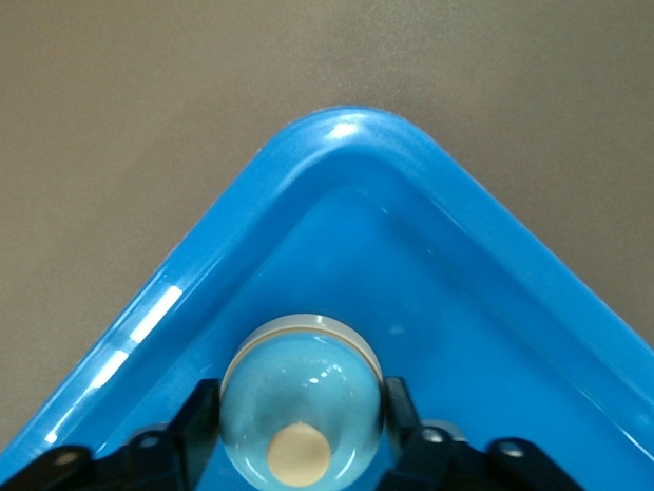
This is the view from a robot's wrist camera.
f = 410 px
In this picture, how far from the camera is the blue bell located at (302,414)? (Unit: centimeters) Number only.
12.1
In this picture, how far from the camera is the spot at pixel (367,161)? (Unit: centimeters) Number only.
13.4
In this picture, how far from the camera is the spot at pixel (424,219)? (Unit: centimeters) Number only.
14.4
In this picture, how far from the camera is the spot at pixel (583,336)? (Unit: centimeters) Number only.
13.6
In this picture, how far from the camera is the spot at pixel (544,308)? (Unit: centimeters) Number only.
13.6
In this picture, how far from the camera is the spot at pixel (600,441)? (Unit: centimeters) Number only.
16.8
